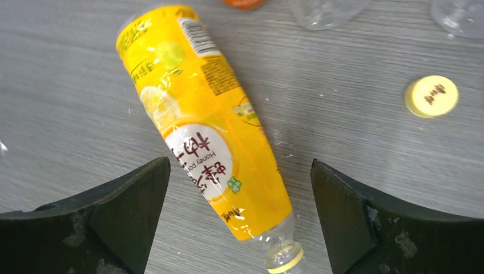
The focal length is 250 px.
After a horizontal flip of the picture, would the yellow cap at pixel (432, 93) sit further to the right or left than the yellow-orange juice bottle at pixel (198, 108)?
Left
Which way would a fan aimed from the yellow cap at pixel (432, 93) at the yellow-orange juice bottle at pixel (198, 108) push the air, left or right as seen by the camera?
Left
